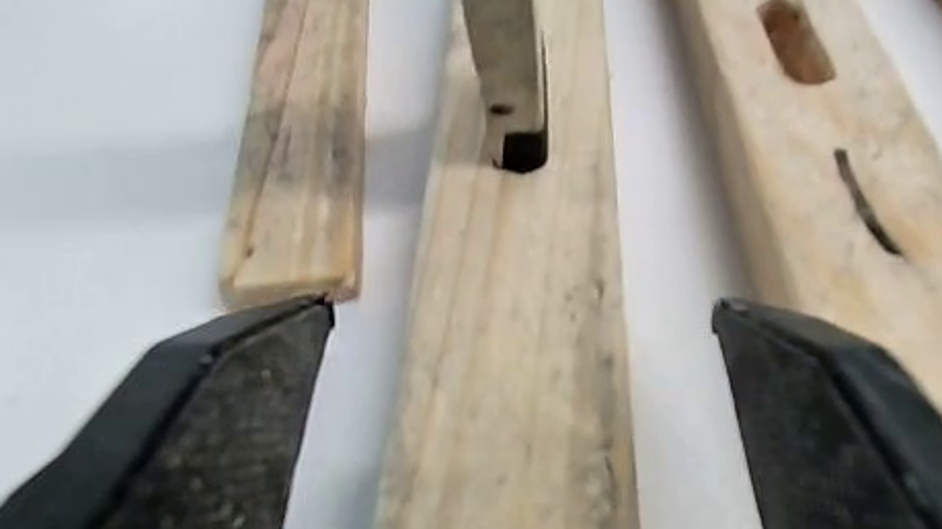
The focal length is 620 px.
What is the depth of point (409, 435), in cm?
9.7
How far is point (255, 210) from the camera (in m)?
0.13
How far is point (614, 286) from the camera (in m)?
0.11
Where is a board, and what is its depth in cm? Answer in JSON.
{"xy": [865, 238], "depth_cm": 11.3}
